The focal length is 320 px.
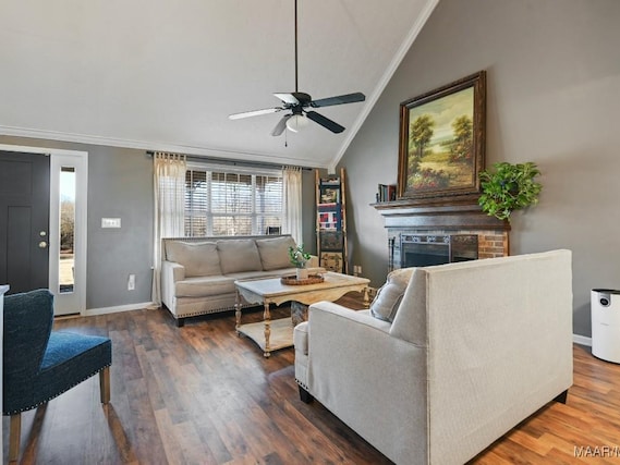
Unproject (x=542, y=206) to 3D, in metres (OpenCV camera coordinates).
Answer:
(2.37, -0.27, 3.35)

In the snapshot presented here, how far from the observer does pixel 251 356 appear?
279 centimetres

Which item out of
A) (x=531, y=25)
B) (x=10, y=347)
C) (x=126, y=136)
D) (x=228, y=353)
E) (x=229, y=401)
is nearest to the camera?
(x=10, y=347)

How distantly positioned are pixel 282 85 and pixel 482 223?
3.07m

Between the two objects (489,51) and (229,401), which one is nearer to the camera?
(229,401)

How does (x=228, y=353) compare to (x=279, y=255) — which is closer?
(x=228, y=353)

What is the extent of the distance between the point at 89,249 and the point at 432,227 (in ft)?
14.9

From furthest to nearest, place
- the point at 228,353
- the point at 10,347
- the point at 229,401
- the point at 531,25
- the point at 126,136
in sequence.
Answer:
the point at 126,136
the point at 531,25
the point at 228,353
the point at 229,401
the point at 10,347

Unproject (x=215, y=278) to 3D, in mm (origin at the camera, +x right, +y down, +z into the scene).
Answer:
(-1230, 589, 4007)

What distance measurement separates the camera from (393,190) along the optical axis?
488 cm

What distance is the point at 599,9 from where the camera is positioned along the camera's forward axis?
296 cm

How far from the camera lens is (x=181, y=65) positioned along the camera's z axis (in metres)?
3.60

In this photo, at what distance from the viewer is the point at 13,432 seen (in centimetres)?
149

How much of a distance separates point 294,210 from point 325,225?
64cm

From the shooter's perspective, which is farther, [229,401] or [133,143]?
[133,143]

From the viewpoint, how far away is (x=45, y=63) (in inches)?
123

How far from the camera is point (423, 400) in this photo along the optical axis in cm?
128

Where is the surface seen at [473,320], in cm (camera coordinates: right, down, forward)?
(71, 39, 141)

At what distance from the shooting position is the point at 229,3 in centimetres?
322

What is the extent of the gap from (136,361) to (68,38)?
124 inches

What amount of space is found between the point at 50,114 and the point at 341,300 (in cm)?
452

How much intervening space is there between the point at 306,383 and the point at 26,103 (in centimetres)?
424

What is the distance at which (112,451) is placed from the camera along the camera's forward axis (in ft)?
5.15
